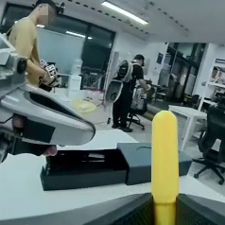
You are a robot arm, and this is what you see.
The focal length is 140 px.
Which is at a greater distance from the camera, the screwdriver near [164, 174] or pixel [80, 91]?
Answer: pixel [80, 91]
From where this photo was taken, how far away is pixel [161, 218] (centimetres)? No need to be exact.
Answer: 8 cm
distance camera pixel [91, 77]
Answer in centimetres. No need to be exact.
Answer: 514 cm
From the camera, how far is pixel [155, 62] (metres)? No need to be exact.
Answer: 5.50 m
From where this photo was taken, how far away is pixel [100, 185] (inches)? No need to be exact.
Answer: 15 in
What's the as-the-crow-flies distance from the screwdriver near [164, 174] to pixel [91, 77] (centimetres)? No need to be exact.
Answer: 526 cm
